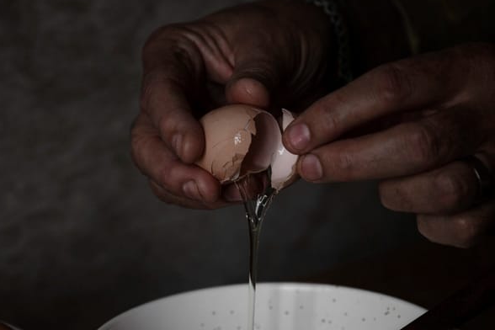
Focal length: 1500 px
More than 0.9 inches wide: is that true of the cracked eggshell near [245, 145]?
Yep.
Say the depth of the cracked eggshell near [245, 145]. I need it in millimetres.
754
